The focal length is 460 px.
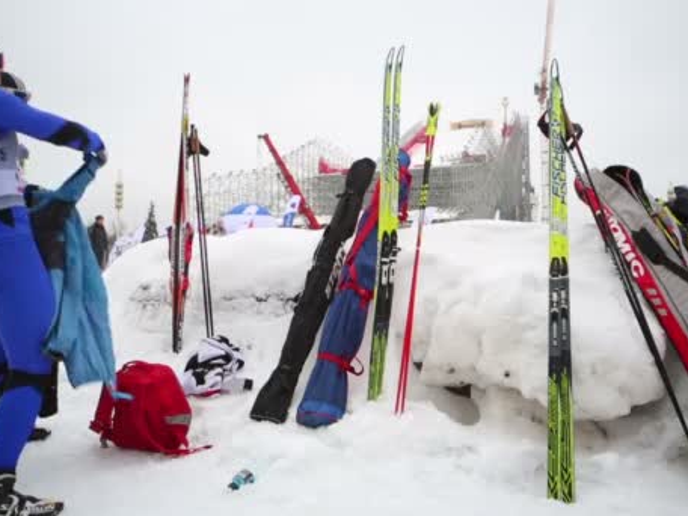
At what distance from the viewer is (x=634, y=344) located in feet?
6.84

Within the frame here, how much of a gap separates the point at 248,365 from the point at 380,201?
61.4 inches

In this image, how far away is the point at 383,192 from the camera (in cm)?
309

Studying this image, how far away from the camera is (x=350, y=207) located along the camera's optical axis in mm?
3558

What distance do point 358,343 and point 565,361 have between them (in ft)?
4.32

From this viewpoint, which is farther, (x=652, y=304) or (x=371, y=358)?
(x=371, y=358)

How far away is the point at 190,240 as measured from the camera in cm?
425

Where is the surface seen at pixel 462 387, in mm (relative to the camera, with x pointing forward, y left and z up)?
(2787, -724, -788)

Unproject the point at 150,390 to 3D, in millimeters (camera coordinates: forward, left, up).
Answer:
(2344, 981, -669)

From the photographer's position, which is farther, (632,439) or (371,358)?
(371,358)

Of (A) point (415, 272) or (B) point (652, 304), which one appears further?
(A) point (415, 272)

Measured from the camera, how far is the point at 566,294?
203 cm

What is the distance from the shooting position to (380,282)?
2984 millimetres

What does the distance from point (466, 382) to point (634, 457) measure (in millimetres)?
841

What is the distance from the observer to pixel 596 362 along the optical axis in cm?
207

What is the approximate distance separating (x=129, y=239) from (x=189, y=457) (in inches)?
367

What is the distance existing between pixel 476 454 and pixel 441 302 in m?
0.94

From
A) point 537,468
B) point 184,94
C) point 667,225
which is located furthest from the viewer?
point 184,94

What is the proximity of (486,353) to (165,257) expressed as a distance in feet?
12.5

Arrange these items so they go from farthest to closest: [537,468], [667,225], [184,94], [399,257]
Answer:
[184,94]
[399,257]
[667,225]
[537,468]

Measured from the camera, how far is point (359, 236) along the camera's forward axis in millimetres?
3235

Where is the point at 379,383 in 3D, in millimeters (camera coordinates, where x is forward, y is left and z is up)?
(2738, -213, -754)

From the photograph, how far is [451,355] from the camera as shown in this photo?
251 cm
